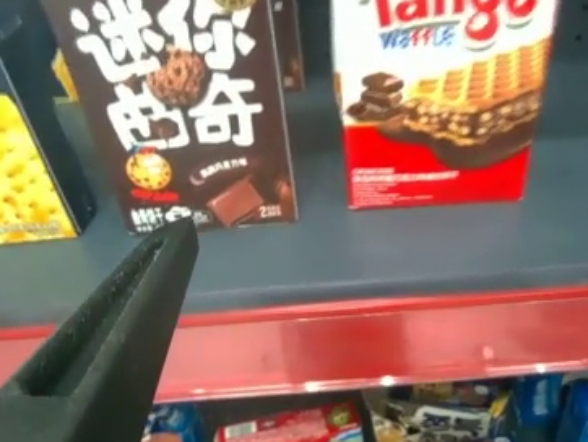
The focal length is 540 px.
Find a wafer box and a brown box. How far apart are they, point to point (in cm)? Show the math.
Wafer box: pixel (442, 78), depth ≈ 25.3 cm
Brown box: pixel (174, 93), depth ≈ 23.7 cm
Offset in the image plane ≈ 12.2 cm
Depth offset = 25.3 - 23.7 = 1.6 cm
Total distance = √(offset in the image plane² + depth offset²) = √(12.2² + 1.6²) = 12.3 cm
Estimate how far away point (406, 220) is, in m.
0.29
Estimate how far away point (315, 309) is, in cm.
24.2
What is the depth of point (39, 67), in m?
0.25
